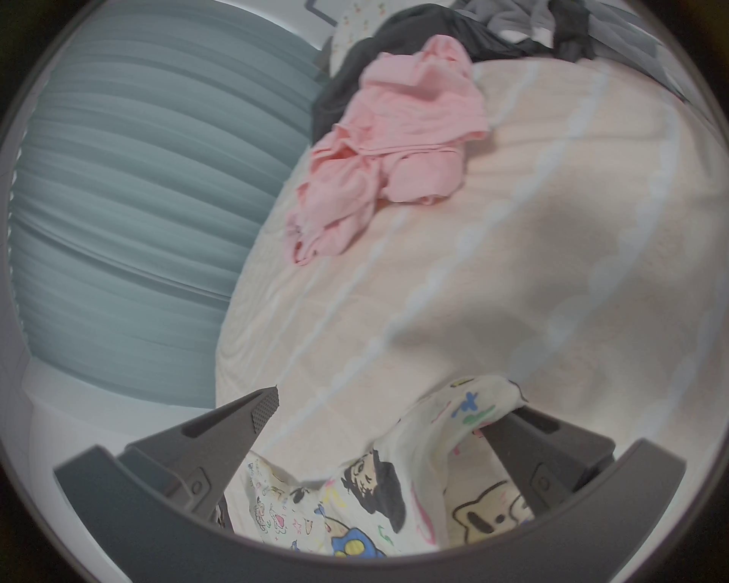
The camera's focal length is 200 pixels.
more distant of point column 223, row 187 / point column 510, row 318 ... Point column 223, row 187.
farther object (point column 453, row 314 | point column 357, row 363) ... Point column 357, row 363.
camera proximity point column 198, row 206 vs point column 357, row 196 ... Point column 357, row 196.
